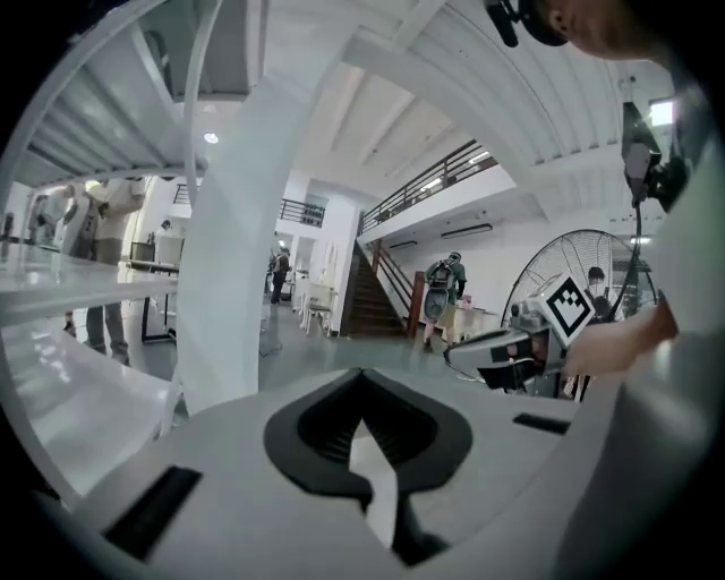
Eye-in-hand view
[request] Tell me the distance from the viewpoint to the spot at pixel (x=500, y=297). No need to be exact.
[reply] 270 centimeters
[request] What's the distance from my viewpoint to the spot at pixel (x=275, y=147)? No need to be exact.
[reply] 39 centimeters
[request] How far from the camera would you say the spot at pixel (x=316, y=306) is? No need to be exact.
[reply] 254 centimeters
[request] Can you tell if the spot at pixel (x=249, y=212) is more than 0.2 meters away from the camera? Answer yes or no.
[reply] yes
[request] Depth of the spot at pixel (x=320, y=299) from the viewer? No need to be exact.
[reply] 282 centimeters
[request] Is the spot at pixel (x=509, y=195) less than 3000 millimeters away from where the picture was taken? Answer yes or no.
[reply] yes
